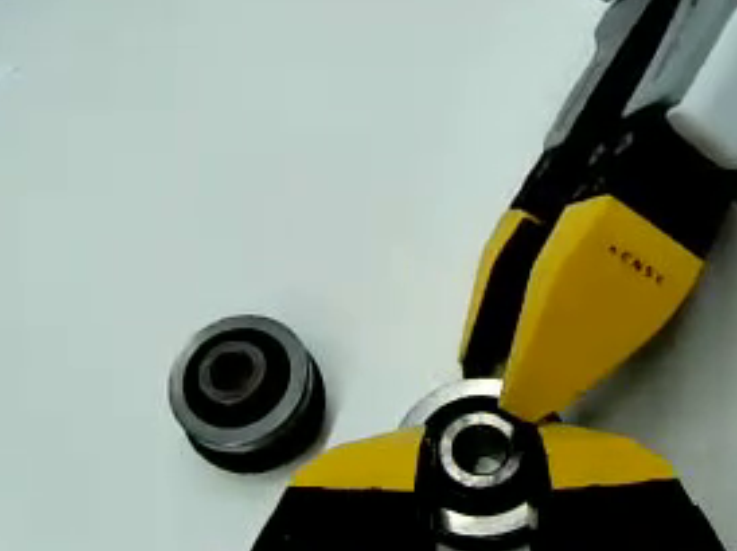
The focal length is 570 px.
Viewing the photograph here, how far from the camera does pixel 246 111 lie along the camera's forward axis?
0.889ft

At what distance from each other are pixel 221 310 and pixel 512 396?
109mm

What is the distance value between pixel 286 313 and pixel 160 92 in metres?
0.185

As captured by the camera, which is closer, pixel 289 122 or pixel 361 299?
pixel 361 299

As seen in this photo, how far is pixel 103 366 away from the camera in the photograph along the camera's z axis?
184 millimetres

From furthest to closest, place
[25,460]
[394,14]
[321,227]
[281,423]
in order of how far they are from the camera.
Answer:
[394,14], [321,227], [25,460], [281,423]

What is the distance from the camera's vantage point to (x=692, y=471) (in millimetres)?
129

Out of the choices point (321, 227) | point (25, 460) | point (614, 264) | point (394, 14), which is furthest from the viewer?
point (394, 14)

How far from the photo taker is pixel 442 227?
0.661 ft

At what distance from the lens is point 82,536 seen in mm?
145

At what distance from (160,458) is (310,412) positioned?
5.3 cm

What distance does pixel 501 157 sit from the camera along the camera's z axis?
0.220m

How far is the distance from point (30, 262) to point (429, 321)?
6.98 inches

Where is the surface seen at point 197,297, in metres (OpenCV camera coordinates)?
(-0.061, 0.009, 0.199)

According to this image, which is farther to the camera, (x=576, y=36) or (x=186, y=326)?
(x=576, y=36)

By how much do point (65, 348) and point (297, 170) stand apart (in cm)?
12.0

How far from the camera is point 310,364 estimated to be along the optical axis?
157 millimetres

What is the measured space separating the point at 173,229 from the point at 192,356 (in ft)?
0.267

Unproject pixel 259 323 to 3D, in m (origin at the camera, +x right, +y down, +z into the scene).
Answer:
(-0.032, 0.015, 0.164)

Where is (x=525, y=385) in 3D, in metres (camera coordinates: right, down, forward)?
(0.033, 0.025, 0.120)

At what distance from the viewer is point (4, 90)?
35.4 centimetres

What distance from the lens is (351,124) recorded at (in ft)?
0.822

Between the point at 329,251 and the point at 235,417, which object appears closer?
the point at 235,417
